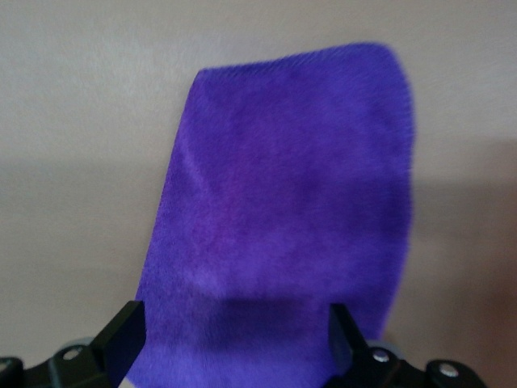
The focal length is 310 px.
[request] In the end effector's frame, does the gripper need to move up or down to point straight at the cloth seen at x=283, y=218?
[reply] up
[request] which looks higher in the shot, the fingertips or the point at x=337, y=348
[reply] the fingertips
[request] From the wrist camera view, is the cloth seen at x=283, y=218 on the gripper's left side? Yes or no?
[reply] no
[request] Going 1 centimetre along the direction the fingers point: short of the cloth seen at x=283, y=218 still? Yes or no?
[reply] yes
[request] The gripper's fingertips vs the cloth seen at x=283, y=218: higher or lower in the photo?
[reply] lower
